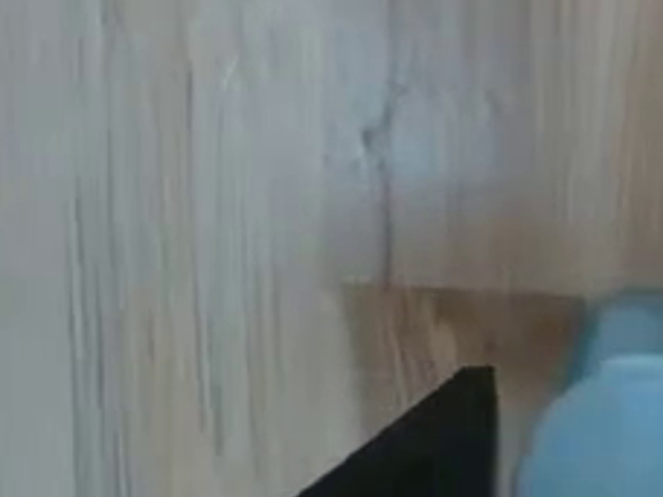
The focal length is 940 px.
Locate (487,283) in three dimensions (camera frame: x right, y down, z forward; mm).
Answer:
(25, 6, 150)

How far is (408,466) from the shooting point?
0.257 feet

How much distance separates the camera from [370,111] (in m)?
0.153

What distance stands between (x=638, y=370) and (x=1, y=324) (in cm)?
12.5

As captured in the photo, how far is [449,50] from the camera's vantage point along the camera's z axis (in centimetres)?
14.8

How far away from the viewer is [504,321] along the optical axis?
0.491ft

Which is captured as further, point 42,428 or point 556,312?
point 42,428

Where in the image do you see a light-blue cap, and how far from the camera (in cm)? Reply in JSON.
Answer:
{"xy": [652, 495], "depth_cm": 8.2}

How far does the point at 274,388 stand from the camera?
16.4cm

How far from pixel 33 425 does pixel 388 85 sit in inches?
3.42

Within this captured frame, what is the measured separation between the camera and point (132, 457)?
0.570ft

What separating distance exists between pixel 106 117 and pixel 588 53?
8.0 centimetres

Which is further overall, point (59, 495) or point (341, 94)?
point (59, 495)

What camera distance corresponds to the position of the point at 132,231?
168 millimetres

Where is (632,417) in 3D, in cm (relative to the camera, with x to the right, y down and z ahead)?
(2.8, 1.6, 8.4)

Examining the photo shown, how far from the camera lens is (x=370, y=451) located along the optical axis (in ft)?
0.272

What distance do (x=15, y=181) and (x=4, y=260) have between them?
0.045 ft

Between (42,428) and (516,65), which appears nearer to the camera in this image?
(516,65)
